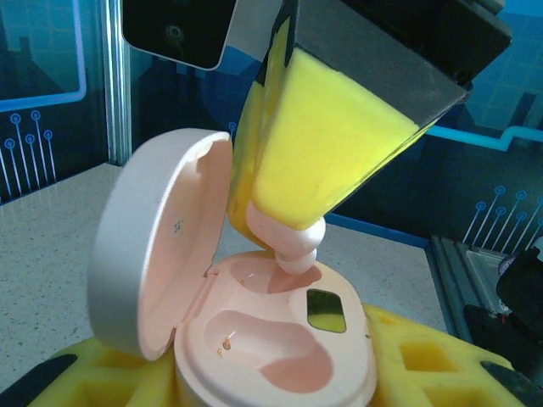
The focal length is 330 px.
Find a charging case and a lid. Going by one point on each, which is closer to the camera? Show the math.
Charging case: pixel (234, 317), depth ≈ 6.9 cm
Lid: pixel (132, 275), depth ≈ 4.8 cm
Depths: 4.8 < 6.9
Closer: lid
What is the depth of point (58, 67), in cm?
59.5
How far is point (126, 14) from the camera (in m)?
0.130
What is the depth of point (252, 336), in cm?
6.8
